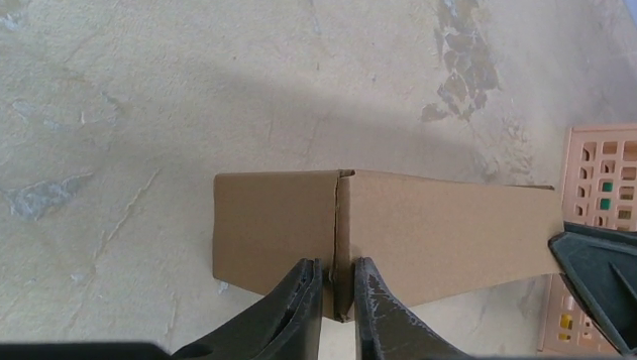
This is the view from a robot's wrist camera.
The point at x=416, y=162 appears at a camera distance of 12.2 inches.
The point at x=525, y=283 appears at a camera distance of 16.8 inches.
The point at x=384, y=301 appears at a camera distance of 3.9 inches.
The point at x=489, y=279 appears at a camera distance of 7.8 inches.
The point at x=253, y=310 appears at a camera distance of 3.8 inches.
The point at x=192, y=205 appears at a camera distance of 8.2 inches.
